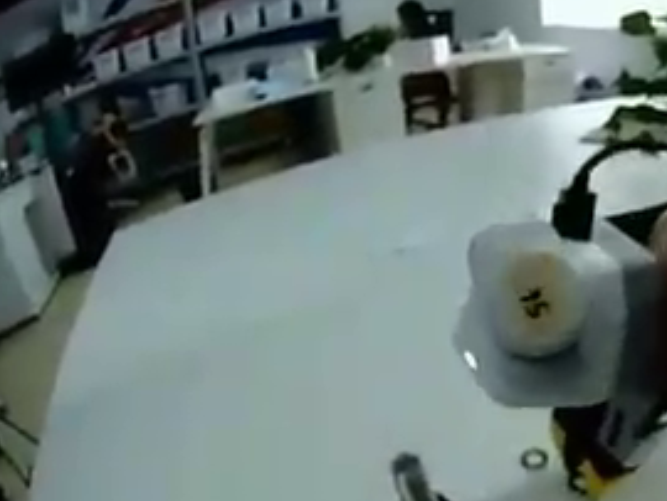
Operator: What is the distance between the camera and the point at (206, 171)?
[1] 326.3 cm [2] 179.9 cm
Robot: [1]
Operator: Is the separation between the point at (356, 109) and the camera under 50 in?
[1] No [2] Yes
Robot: [1]
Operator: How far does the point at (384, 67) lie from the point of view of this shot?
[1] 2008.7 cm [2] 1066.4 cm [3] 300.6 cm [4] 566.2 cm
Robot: [3]
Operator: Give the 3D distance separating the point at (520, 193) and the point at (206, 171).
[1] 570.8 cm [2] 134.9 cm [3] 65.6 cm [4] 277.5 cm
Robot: [4]
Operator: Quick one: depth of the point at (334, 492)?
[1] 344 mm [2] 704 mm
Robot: [1]
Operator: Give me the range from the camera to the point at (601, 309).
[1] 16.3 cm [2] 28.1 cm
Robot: [1]
